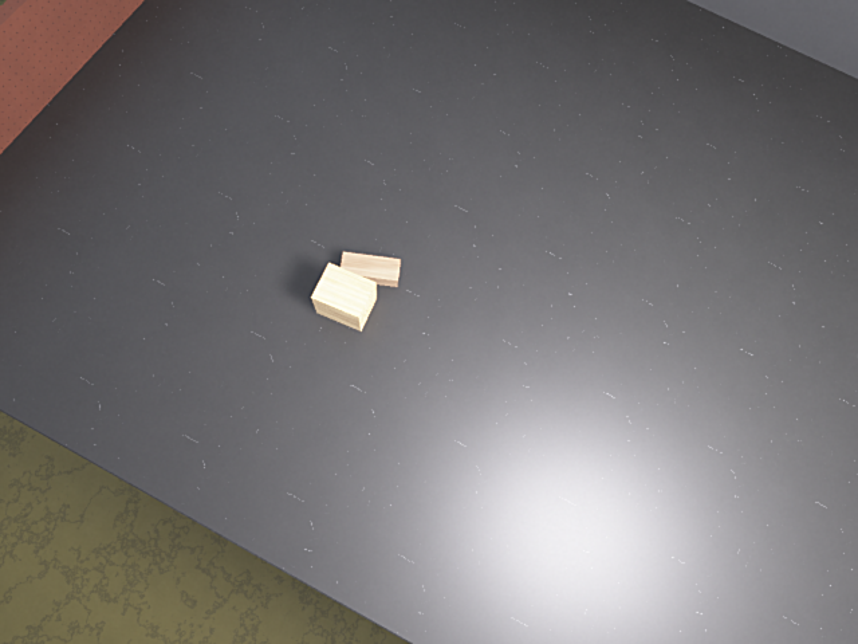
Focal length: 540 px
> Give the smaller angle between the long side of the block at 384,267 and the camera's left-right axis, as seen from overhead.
6°.
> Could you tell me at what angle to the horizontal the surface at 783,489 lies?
0°.
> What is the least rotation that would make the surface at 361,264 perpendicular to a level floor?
90°.
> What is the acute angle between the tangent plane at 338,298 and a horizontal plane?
1°.
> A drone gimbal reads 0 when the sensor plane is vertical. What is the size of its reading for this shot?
72°.
